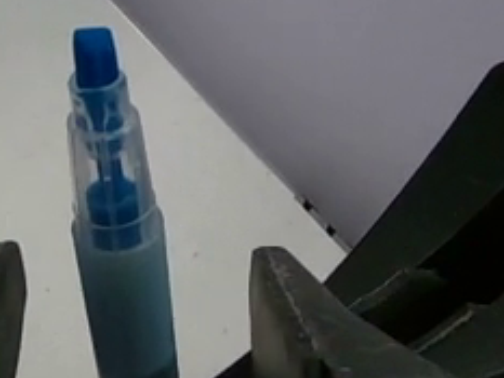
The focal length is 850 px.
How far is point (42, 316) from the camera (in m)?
0.13
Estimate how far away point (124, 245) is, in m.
0.10
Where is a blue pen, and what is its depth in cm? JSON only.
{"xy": [120, 230], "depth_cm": 9.8}
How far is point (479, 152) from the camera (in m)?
0.18
